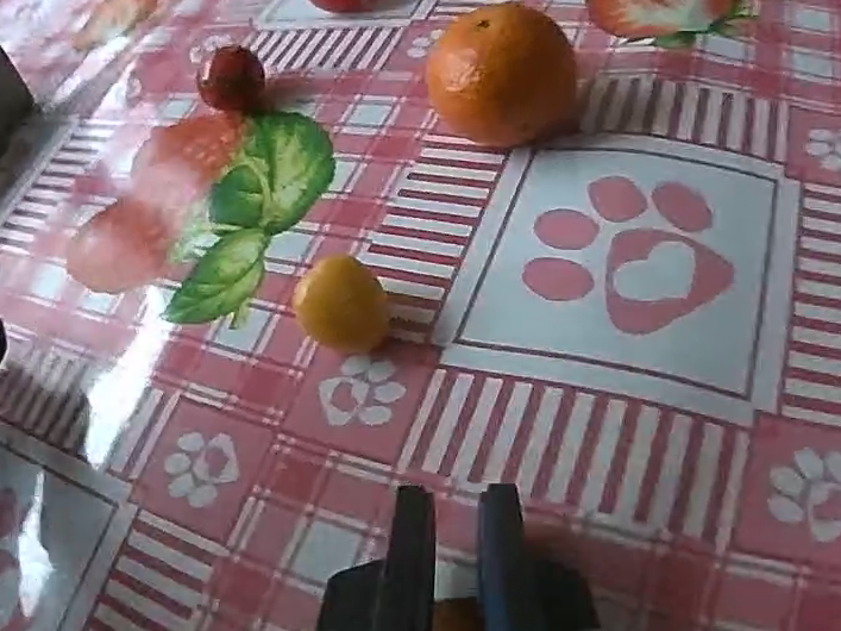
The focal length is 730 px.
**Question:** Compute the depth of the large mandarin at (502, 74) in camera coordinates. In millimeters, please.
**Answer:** I'd estimate 170 mm.

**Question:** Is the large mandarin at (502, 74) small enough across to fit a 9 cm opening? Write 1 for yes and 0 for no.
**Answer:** 1

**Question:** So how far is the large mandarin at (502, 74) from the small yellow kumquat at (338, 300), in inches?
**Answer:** The distance is about 2.7 in.

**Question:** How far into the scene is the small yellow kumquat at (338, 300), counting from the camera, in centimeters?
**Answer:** I'd estimate 15.6 cm.

